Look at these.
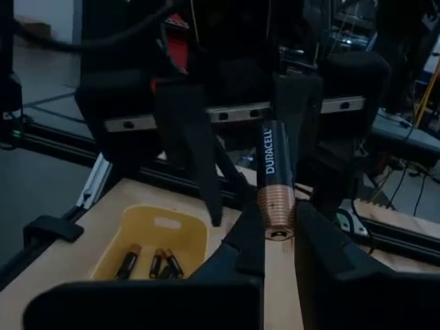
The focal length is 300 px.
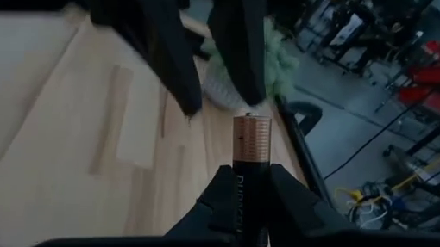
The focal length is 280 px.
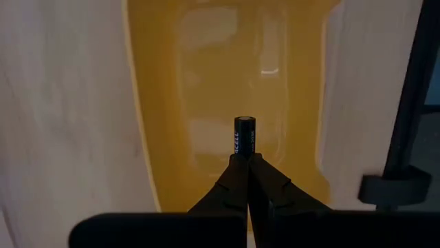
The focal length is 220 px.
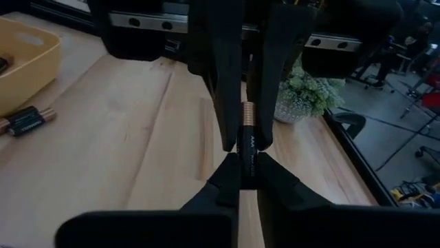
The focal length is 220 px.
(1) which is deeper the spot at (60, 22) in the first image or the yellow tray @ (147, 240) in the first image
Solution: The spot at (60, 22) in the first image.
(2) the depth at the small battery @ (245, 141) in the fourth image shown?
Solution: 0.106 m.
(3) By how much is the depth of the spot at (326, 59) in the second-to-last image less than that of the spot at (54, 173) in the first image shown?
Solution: 1.754 m.
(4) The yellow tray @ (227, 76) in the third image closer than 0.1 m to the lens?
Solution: No.
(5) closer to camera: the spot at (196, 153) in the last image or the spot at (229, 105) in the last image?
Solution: The spot at (229, 105) in the last image.
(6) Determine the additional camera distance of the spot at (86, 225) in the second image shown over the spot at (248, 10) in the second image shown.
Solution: 0.102 m.
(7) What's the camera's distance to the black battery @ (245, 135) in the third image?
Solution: 0.104 m.
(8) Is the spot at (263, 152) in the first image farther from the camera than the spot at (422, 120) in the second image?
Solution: No.
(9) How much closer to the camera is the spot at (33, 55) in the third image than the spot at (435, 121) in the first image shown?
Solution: 4.021 m.
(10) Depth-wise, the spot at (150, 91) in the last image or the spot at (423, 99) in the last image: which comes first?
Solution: The spot at (150, 91) in the last image.
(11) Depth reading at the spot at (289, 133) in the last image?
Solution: 0.449 m.
